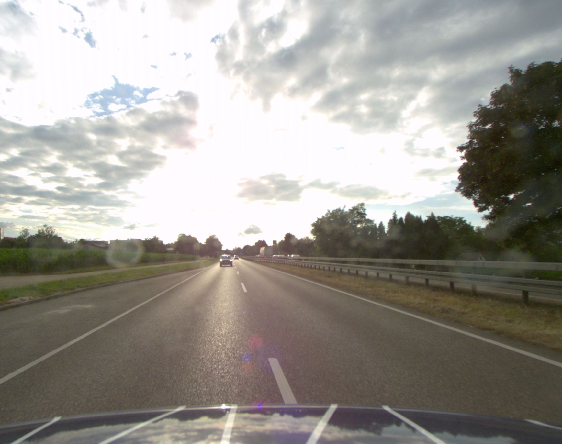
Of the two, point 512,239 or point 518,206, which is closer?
point 518,206

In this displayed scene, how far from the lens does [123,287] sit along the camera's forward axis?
1406 centimetres

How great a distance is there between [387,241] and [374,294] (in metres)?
46.1

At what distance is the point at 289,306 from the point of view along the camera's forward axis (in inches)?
360

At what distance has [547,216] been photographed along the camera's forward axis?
2000 centimetres

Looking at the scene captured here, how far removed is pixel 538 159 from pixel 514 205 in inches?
226

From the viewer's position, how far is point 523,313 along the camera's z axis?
27.8 feet

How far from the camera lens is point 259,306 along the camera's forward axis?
9.06 meters

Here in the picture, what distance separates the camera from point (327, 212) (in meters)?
62.9

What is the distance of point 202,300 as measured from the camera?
408 inches

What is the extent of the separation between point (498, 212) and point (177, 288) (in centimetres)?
2169

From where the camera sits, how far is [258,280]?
1785 cm

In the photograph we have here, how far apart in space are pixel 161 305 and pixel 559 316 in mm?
10678

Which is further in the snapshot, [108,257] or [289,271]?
[108,257]

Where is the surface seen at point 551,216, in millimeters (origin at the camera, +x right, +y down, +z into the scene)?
(15343, -98, 20029)

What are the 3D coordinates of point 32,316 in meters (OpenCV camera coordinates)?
(-7.21, 2.67, 7.25)

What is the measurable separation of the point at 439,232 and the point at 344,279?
3105 cm

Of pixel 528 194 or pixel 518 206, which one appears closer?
pixel 528 194

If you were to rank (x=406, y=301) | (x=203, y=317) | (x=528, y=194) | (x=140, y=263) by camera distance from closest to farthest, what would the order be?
(x=203, y=317), (x=406, y=301), (x=528, y=194), (x=140, y=263)

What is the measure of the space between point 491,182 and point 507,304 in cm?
1377

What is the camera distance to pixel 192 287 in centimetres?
1437

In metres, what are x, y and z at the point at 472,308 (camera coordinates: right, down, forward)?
(5.29, 2.51, 9.09)

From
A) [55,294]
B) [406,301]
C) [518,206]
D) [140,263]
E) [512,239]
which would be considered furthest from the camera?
[140,263]
